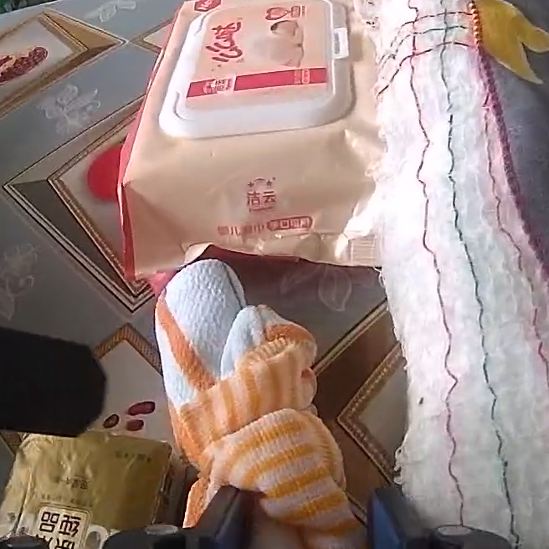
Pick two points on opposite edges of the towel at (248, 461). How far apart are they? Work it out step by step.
True span ≈ 3.1 cm
Edges: (198, 469), (338, 447)
Span in the image = sqrt((338 - 198)^2 + (469 - 447)^2) = 142 px
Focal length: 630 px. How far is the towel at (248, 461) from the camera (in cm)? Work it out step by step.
Depth = focal length * true span / span in the image = 630 * 3.1 / 142 = 13.8 cm
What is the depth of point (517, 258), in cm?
17.1
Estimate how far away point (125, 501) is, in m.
0.179
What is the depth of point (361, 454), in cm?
20.7
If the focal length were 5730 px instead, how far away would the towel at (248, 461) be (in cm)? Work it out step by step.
Depth = focal length * true span / span in the image = 5730 * 3.1 / 142 = 125.1 cm
